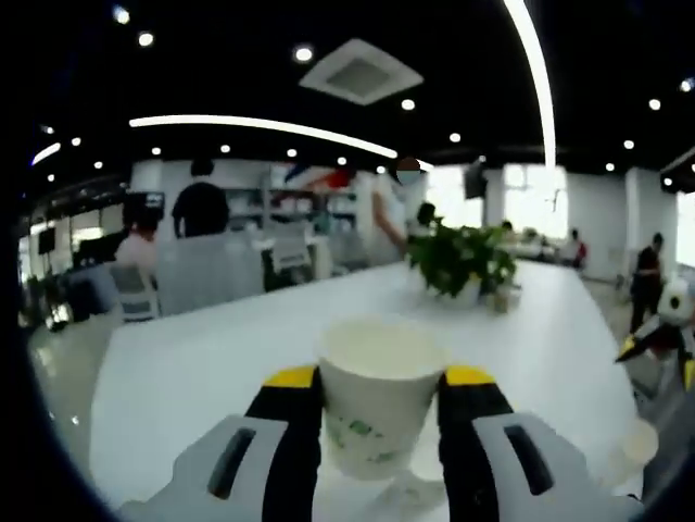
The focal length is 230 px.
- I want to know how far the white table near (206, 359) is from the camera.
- 40 cm
